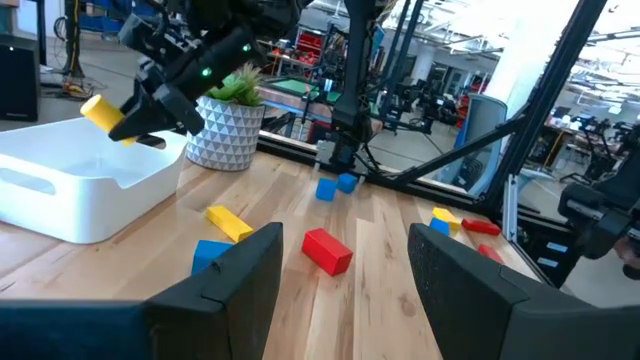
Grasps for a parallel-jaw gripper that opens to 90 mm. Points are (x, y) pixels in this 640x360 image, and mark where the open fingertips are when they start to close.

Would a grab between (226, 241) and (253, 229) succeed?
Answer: Yes

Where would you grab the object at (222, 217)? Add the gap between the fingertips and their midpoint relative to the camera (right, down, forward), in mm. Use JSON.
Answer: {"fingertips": [[203, 231], [248, 219]], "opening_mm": 70, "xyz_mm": [-129, 57, 440]}

